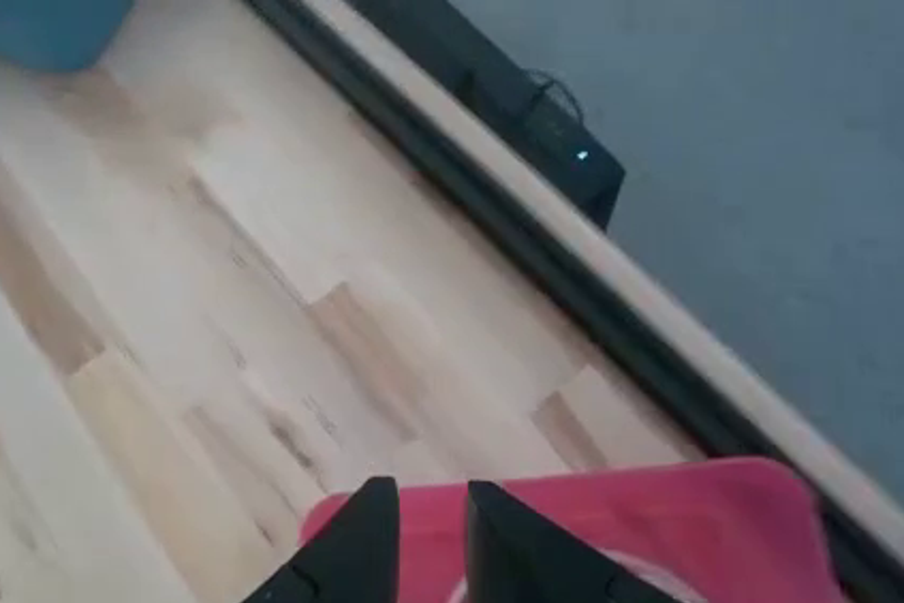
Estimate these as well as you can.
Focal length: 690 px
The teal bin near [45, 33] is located 430 millimeters from the end effector's fingertips.
